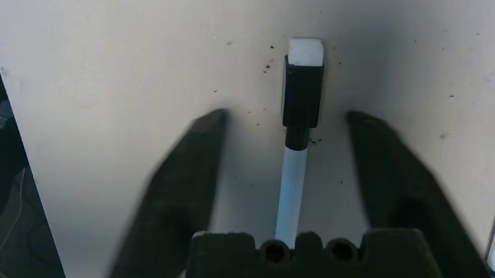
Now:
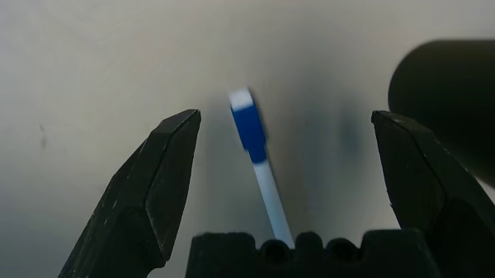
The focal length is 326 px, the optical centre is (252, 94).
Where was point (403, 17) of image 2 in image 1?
out of view
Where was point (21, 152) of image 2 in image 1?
[241, 71]
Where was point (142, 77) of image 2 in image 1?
[438, 3]
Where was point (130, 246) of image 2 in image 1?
on the gripper
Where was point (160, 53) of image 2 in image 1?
out of view
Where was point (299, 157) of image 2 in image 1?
out of view
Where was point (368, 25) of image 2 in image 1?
out of view
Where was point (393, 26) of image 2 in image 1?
out of view
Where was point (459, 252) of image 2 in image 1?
on the gripper
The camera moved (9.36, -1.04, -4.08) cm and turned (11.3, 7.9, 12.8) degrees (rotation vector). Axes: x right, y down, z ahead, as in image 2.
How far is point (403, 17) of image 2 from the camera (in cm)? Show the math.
Same point in image 1: out of view, so can't triangulate
Depth ≈ 17.5 cm
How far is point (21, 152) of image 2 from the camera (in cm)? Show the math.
Same point in image 1: (241, 71)
Lens distortion: small
Without the rotation = (241, 71) rotated by (-11.3, -7.9, -12.8) degrees = (198, 143)
Disparity in x = 198 - 21 = 177 px
Pixels from centre = 198 - 252 = -54 px
Depth = (focal length × move right - pixels from centre × move ahead) / disparity = (326 × 9.36 - (-54) × (-4.08)) / 177 = (3051.36 - 220.32) / 177 = 2831.04 / 177 = 16.0 cm
